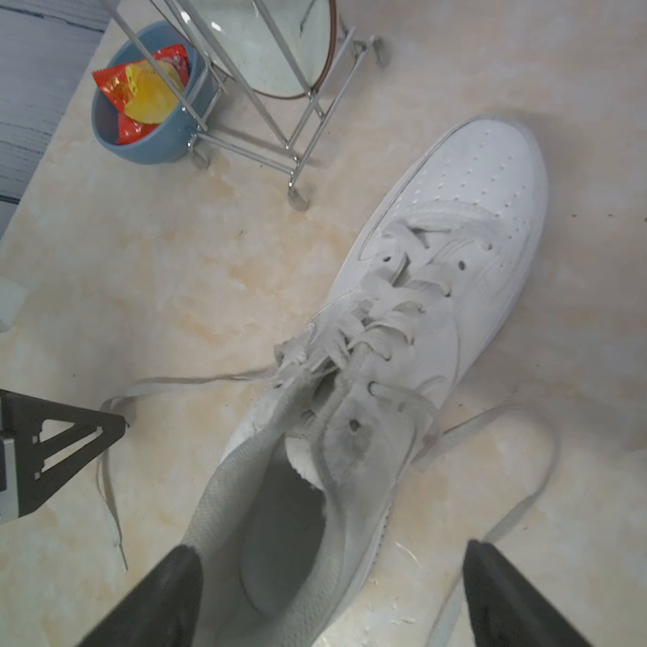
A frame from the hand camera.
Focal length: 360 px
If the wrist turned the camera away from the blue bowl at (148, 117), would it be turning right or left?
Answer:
right
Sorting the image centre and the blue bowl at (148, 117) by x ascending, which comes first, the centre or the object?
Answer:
the object
